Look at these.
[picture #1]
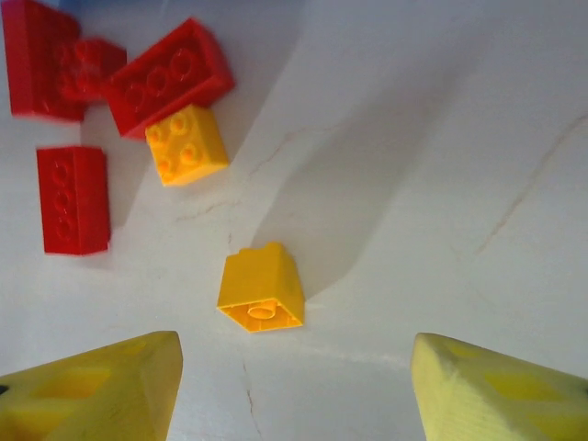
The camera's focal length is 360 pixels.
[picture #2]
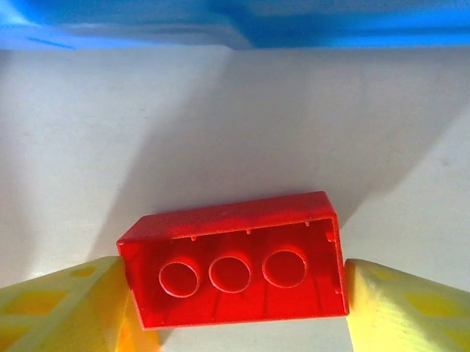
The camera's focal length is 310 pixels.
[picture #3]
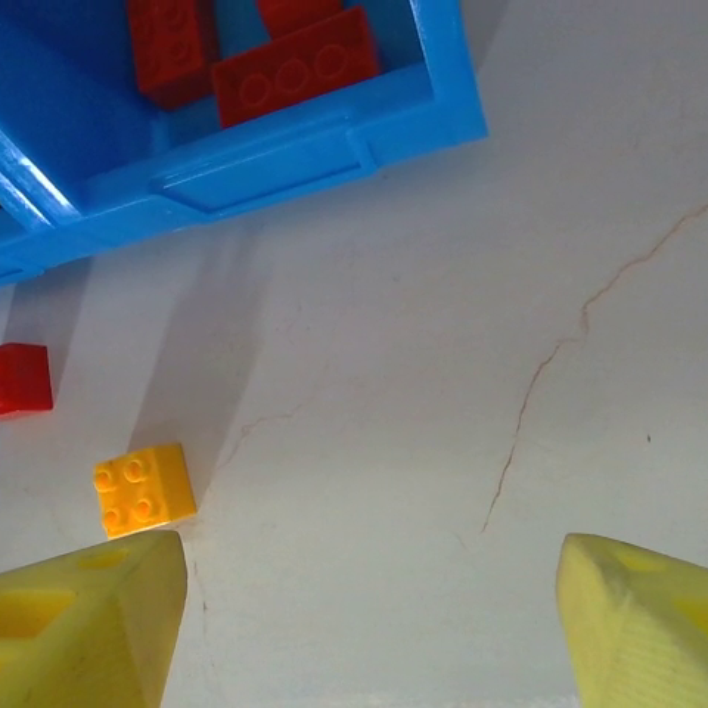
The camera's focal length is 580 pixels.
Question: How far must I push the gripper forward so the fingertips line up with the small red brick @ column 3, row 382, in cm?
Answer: approx. 15.3 cm

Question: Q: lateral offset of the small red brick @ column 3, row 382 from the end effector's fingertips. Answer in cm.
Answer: left 16.4 cm

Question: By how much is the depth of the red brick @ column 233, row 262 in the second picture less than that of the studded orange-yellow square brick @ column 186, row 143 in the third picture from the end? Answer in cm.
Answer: 8.7 cm

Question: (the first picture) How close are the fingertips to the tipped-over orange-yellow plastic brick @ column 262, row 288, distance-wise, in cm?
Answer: approx. 7.1 cm

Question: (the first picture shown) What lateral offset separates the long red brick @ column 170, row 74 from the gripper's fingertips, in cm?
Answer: left 6.2 cm

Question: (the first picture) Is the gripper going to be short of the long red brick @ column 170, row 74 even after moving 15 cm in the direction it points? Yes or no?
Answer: no

